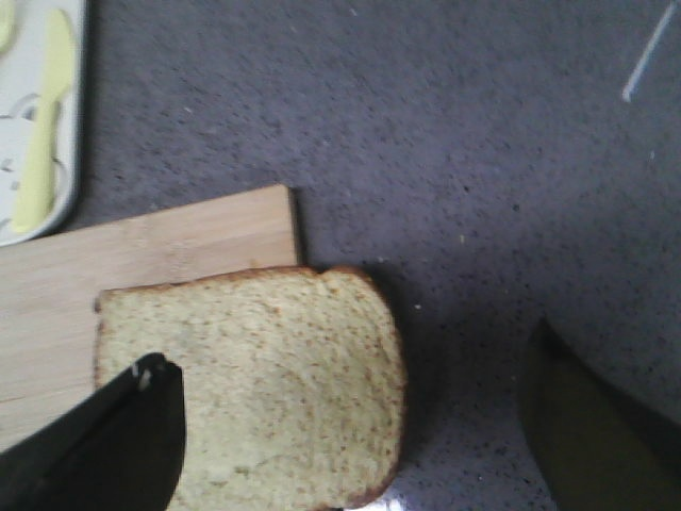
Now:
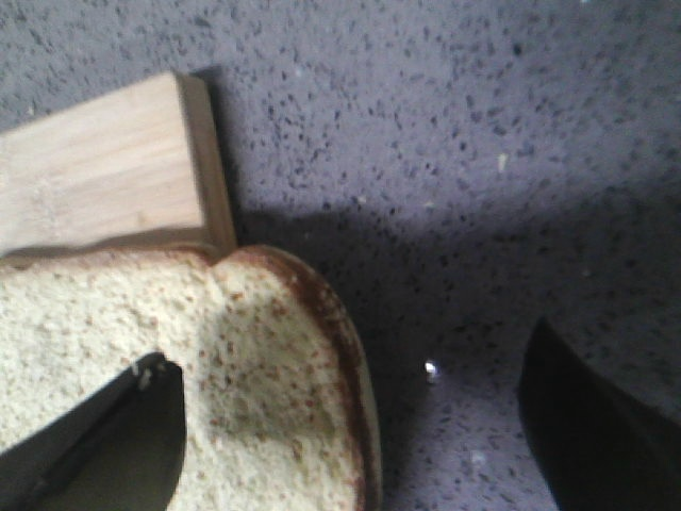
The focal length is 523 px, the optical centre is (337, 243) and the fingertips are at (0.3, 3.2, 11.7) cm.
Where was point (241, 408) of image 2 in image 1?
[334, 354]
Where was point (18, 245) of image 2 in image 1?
[148, 283]
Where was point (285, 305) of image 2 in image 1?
[364, 293]
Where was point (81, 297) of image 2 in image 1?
[225, 298]
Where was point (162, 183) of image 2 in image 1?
[270, 243]
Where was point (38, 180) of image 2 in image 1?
[173, 242]
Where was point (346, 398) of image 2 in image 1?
[398, 339]
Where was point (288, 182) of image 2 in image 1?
[340, 249]
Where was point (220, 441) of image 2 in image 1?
[319, 375]
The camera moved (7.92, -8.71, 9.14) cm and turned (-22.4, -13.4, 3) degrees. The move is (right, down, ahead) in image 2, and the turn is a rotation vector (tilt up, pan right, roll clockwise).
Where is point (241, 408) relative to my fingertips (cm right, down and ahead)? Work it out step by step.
In image 1: (334, 354)
Lens distortion: small
Without the rotation = (334, 354) rotated by (22.4, 13.4, -3) degrees = (460, 143)
Shift in y = 143 - 408 = -265 px
Pixels from centre = 143 - 243 = -100 px
Depth = (focal length * move down - pixels from centre * move ahead) / shift = (523 * (-8.71) - (-100) * 9.14) / (-265) = (-4555.33 - (-914)) / (-265) = -3641.33 / (-265) = 13.7 cm
Right of the camera = (x - centre x) * depth / focal length = (241 - 337) * 13.7 / 523 = -2.5 cm
Down from the camera = (y - centre y) * depth / focal length = (408 - 243) * 13.7 / 523 = 4.3 cm
Offset = (right, down, depth) - fingertips = (-2.5, 4.3, 13.7) - (0.3, 3.2, 11.7) = (-2.8, 1.1, 2.0) cm
If I closed now, would that point be between the fingertips? no
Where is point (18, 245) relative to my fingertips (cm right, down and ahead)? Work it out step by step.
In image 1: (148, 283)
Lens distortion: small
Without the rotation = (148, 283) rotated by (22.4, 13.4, -3) degrees = (271, 82)
Shift in x = 271 - 18 = 253 px
Pixels from centre = 271 - 337 = -66 px
Depth = (focal length * move right - pixels from centre * move ahead) / shift = (523 * 7.92 - (-66) * 9.14) / 253 = (4142.16 - (-603.24)) / 253 = 4745.4 / 253 = 18.8 cm
Right of the camera = (x - centre x) * depth / focal length = (18 - 337) * 18.8 / 523 = -11.5 cm
Down from the camera = (y - centre y) * depth / focal length = (245 - 243) * 18.8 / 523 = 0.1 cm
Offset = (right, down, depth) - fingertips = (-11.5, 0.1, 18.8) - (0.3, 3.2, 11.7) = (-11.8, -3.1, 7.1) cm
If I closed now, would that point be between the fingertips? no
